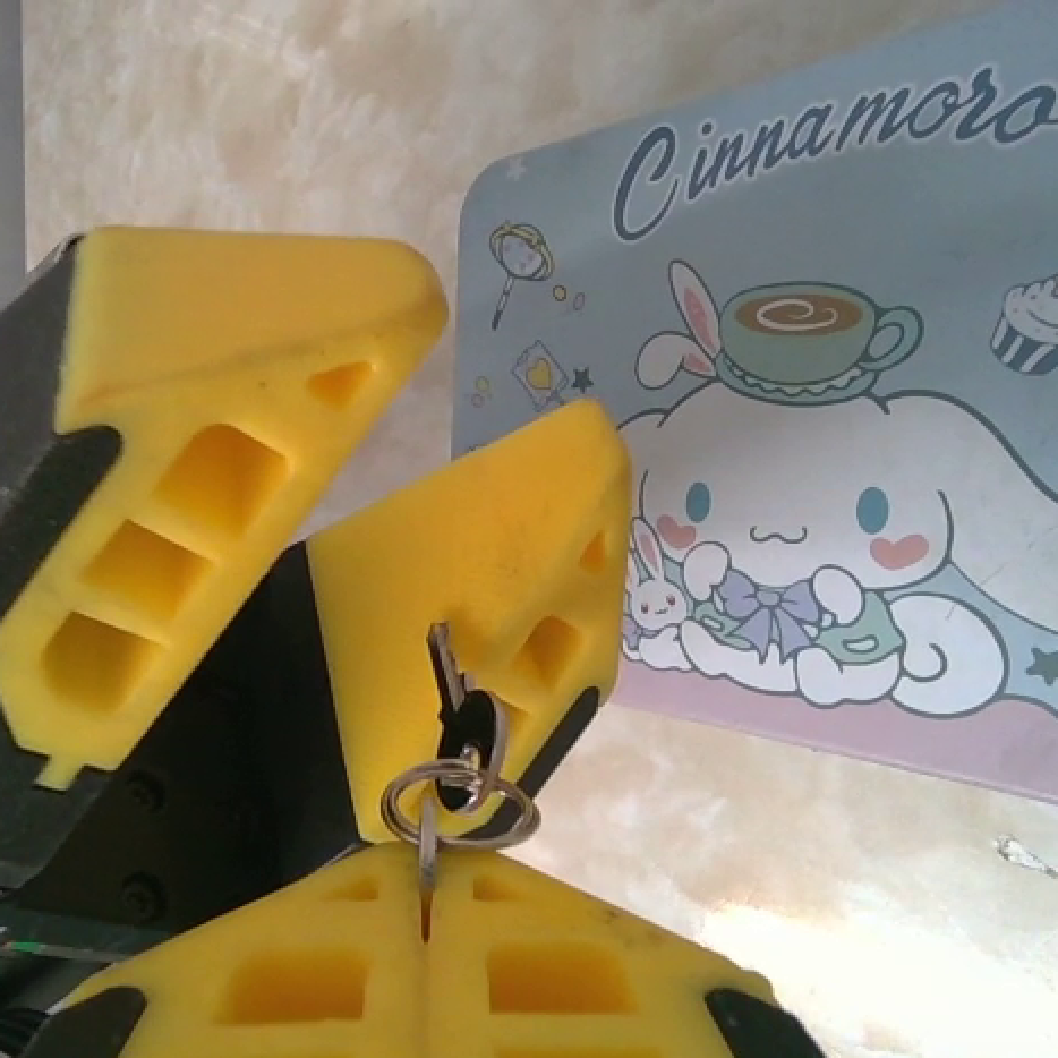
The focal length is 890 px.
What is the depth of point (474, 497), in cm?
12.7
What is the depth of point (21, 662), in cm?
8.5
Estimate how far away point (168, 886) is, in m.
0.118
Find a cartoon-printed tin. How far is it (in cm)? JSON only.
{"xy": [843, 288], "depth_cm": 16.2}
